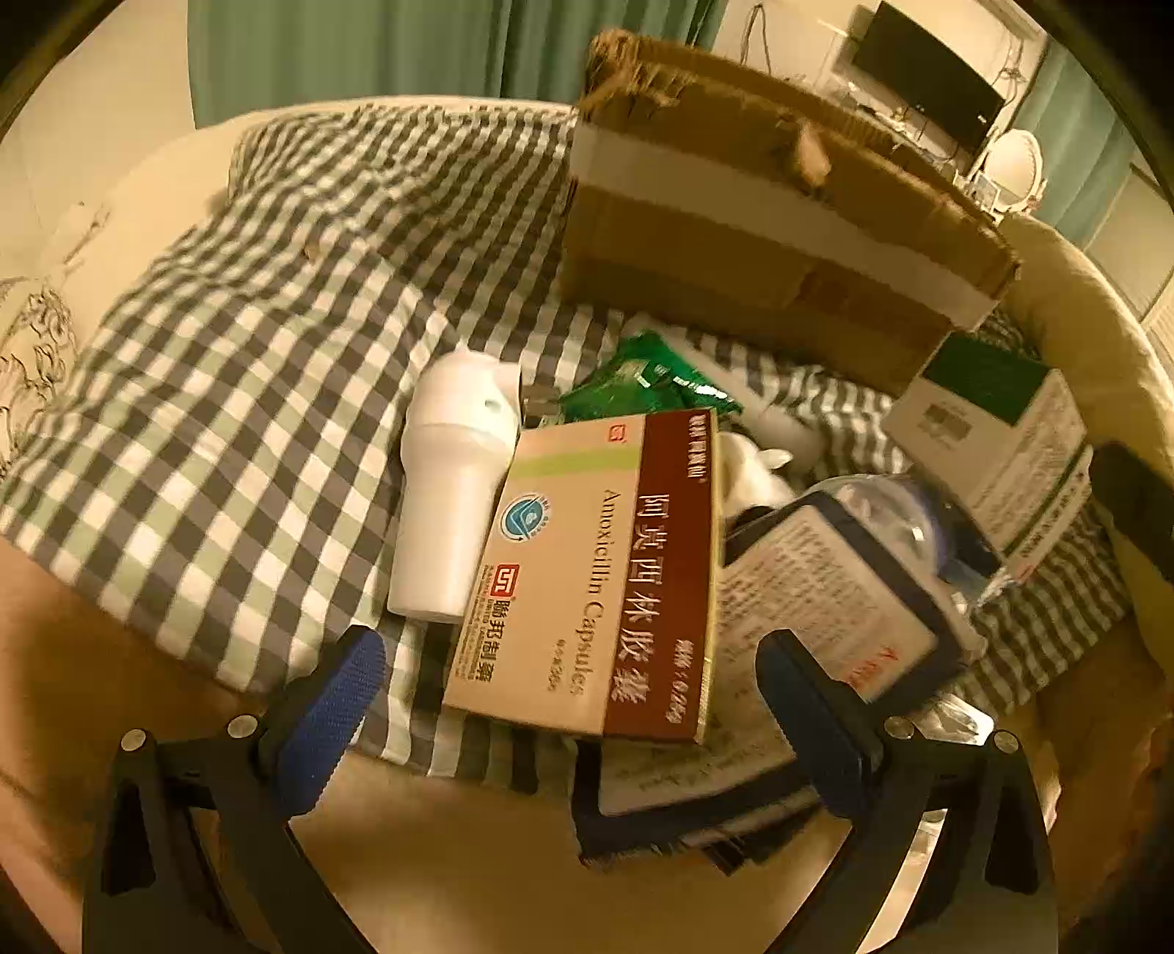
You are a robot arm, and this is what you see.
Q: Could a parallel gripper set to 2.8 inches close around the white plastic bottle at (447, 483)? True or false?
A: true
Q: Could you estimate how far the checked cloth at (243, 352) is from the camera?
A: The estimated depth of the checked cloth at (243, 352) from the camera is 5 inches.
Q: Check which of the crumpled green sachet at (646, 382) and the Amoxicillin capsule box at (587, 579) is farther from the camera.
A: Given the crumpled green sachet at (646, 382) and the Amoxicillin capsule box at (587, 579), the farther one from the lens is the crumpled green sachet.
